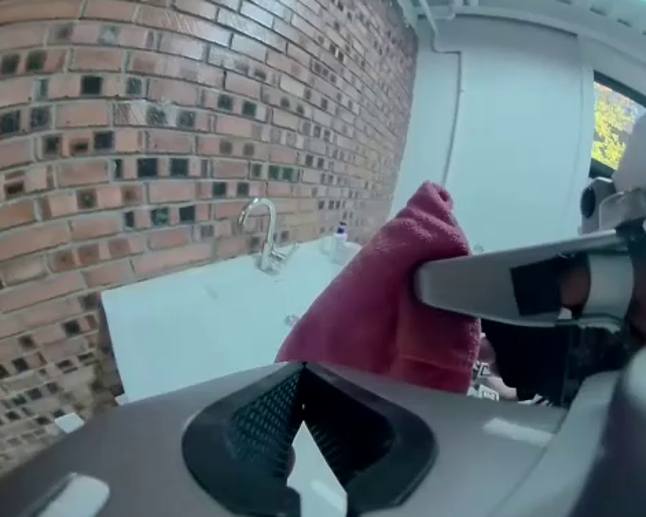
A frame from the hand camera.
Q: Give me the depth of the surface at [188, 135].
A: 39.7 cm.
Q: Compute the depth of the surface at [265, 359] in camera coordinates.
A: 41.5 cm.
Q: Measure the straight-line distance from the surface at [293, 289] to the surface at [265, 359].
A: 27.8 cm.
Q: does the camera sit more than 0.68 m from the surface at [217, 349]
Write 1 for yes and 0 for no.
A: 0
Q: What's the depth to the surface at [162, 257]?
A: 45.1 cm.
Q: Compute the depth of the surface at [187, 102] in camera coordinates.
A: 35.9 cm.
